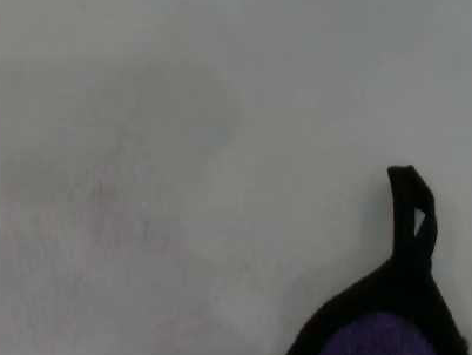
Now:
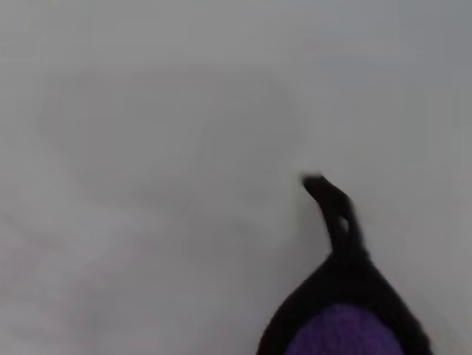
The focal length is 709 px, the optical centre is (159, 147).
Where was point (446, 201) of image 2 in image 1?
[291, 159]
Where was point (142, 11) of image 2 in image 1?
out of view
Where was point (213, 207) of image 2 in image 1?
[60, 173]
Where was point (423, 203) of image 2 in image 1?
[269, 162]
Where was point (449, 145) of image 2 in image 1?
[294, 104]
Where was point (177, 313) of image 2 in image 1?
[22, 283]
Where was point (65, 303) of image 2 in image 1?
out of view
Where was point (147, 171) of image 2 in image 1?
out of view
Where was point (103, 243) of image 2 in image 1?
out of view
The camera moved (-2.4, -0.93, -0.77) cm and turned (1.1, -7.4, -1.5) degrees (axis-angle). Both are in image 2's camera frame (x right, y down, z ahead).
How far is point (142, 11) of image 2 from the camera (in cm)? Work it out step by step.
Match in image 1: out of view, so can't triangulate
Depth by eye ≈ 33.4 cm
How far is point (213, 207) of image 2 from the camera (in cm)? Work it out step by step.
Match in image 1: (60, 173)
Lens distortion: small
Without the rotation = (60, 173) rotated by (-1.1, 7.4, 1.5) degrees = (151, 185)
Shift in x = 151 − 213 = -62 px
Pixels from centre = 151 − 159 = -8 px
Depth = (focal length × move right − pixels from centre × move ahead) ÷ shift = (709 × (-2.4) − (-8) × (-0.77)) ÷ (-62) = (-1701.6 − 6.16) ÷ (-62) = -1707.76 ÷ (-62) = 27.5 cm
